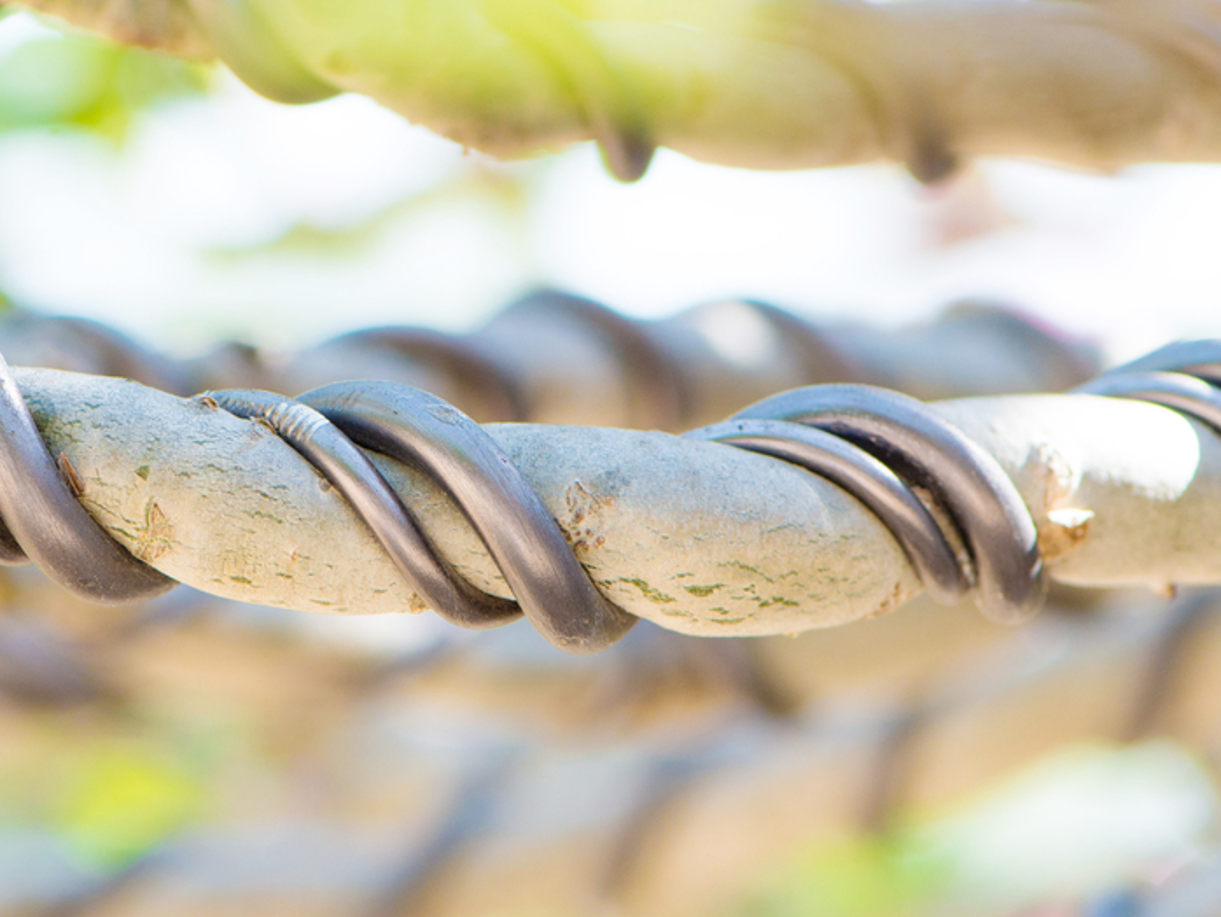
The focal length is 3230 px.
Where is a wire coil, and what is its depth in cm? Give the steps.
Position in the image: (908, 487)
Endpoints: (772, 396), (1045, 581)
Span in pixels = √((1045 - 772)² + (581 - 396)²) = 330 px
Real span ≈ 2.3 cm
Distance = focal length × real span / span in pixels = 3230 × 2.3 / 330 = 22.5 cm
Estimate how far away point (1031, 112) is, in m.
0.321
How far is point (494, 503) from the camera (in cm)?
21.3
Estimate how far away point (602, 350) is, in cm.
35.2
